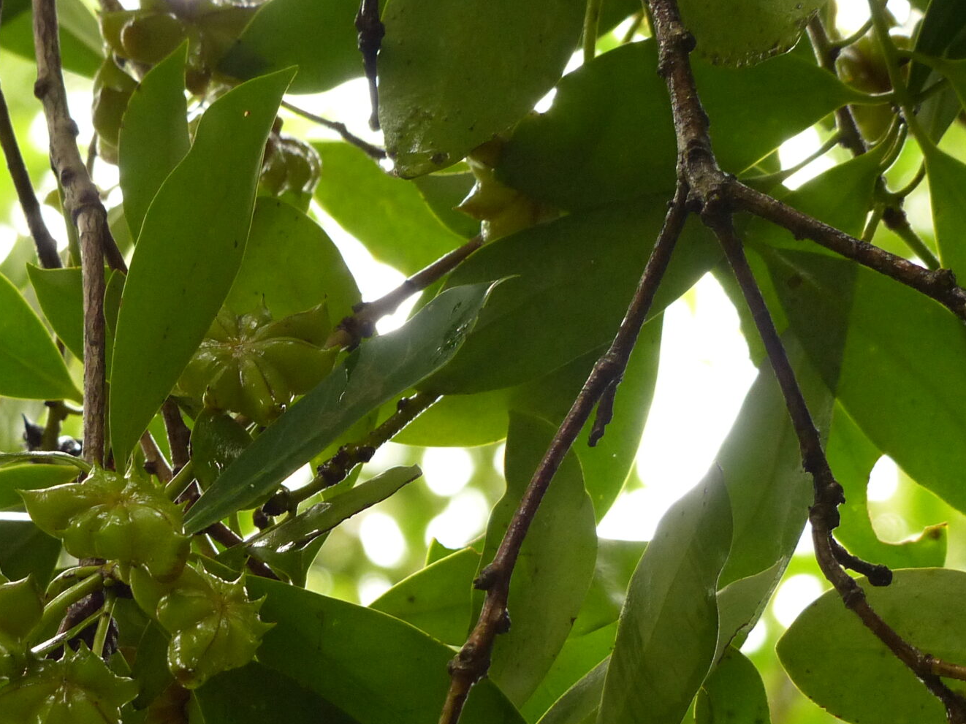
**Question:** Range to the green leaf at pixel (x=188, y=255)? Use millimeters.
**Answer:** ~402mm.

